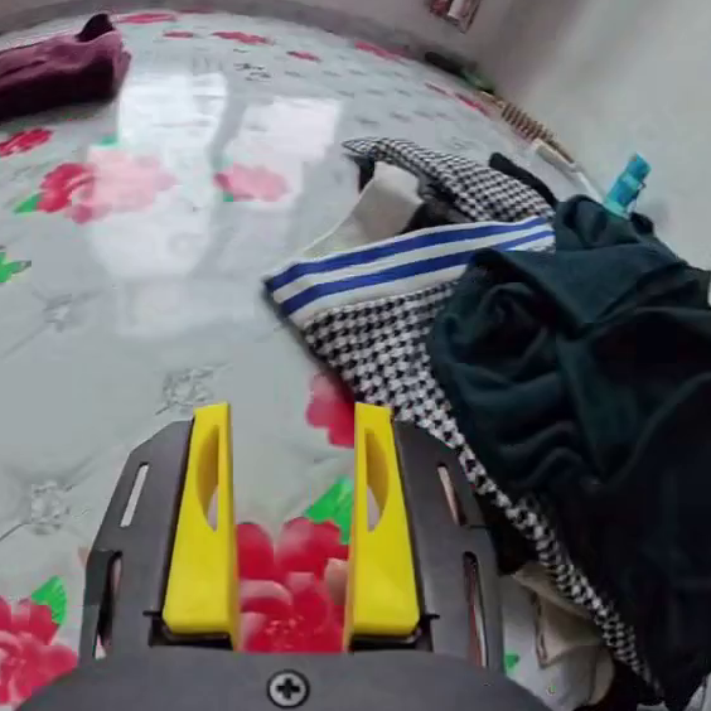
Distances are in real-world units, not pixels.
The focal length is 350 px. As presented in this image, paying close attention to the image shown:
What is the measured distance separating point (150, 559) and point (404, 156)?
0.48 metres

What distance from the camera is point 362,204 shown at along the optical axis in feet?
1.11

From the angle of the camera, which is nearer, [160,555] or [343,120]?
[160,555]

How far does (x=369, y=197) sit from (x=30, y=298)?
1.013 ft

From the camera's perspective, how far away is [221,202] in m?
0.32

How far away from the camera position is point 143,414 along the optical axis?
0.644ft

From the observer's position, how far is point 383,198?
0.33 metres

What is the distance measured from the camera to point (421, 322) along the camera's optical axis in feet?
0.96

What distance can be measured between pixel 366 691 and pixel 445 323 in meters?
0.25

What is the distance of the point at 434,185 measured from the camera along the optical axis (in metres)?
0.38

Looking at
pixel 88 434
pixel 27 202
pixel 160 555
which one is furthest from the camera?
pixel 27 202

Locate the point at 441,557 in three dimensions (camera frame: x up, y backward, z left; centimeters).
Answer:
(-4.2, -6.8, -2.0)

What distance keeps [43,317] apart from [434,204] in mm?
354

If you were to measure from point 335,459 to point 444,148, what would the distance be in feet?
2.08

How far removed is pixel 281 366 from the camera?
0.848 ft

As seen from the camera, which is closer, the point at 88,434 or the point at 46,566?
the point at 46,566

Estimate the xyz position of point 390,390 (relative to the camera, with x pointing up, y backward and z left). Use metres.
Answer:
(-0.024, -0.250, -0.025)

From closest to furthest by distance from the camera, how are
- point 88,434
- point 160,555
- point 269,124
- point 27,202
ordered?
point 160,555 < point 88,434 < point 27,202 < point 269,124

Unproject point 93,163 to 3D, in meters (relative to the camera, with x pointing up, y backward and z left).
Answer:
(0.228, -0.292, 0.267)

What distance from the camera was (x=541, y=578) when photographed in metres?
0.24

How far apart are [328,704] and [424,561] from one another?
3.6cm

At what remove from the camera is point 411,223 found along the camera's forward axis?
1.089ft
